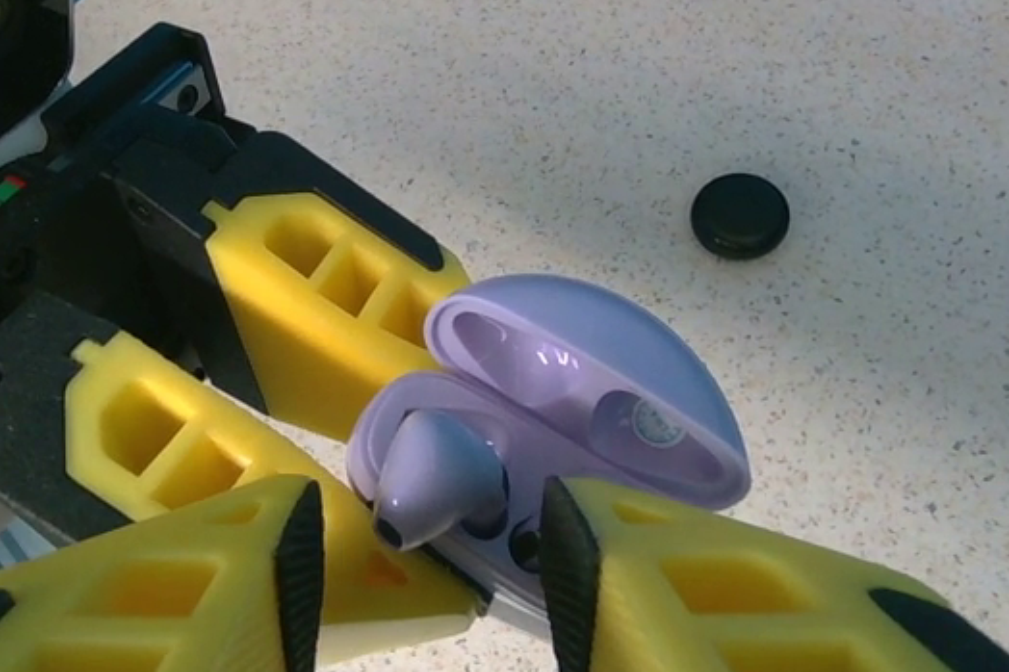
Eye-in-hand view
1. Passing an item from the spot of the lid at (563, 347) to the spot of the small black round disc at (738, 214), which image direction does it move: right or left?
right
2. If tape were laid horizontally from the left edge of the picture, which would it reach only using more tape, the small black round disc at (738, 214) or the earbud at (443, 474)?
the small black round disc
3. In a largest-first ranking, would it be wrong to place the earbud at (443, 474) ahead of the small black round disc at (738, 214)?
yes
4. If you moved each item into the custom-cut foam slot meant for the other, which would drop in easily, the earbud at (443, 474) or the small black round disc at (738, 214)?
the earbud
